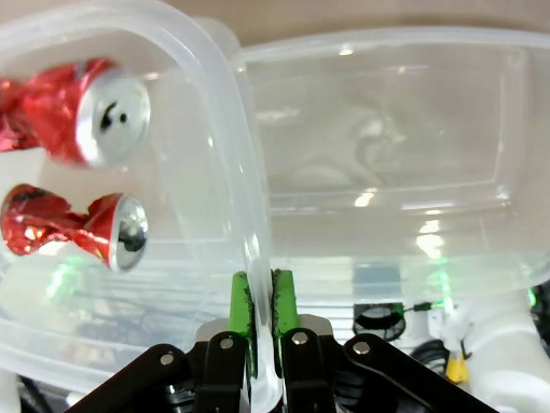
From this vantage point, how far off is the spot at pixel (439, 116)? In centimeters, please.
It's roughly 32.3 centimeters from the lens.
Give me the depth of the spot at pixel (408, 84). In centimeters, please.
It's roughly 31.3 centimeters from the lens.
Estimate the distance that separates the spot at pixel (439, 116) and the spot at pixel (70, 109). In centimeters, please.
Roughly 29.3 centimeters in a straight line.
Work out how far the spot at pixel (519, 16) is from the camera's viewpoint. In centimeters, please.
The spot at pixel (519, 16) sits about 26.1 centimeters away.
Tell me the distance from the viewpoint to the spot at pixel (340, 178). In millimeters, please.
372 millimeters.
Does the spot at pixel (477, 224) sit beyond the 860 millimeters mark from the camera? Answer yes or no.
No.
